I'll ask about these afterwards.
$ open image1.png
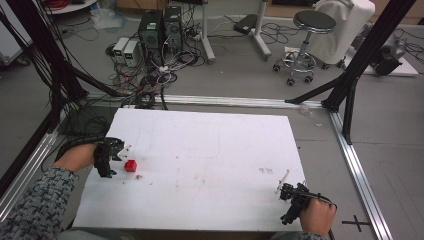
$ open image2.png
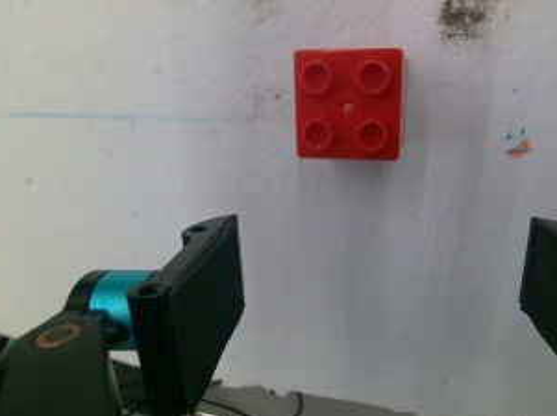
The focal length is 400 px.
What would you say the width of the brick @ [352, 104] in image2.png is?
approx. 3.1 centimetres
